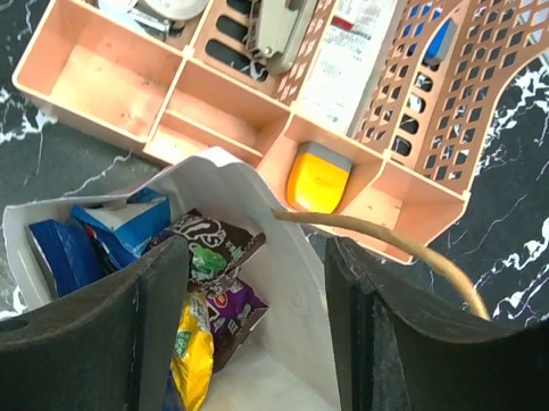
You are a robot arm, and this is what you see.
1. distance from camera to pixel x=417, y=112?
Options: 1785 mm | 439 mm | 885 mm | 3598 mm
439 mm
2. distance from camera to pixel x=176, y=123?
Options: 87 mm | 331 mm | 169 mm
331 mm
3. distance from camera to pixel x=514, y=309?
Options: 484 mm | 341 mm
484 mm
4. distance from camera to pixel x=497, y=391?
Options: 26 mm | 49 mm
49 mm
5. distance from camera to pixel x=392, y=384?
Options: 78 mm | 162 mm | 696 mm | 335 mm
78 mm
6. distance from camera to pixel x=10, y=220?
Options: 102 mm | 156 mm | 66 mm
156 mm
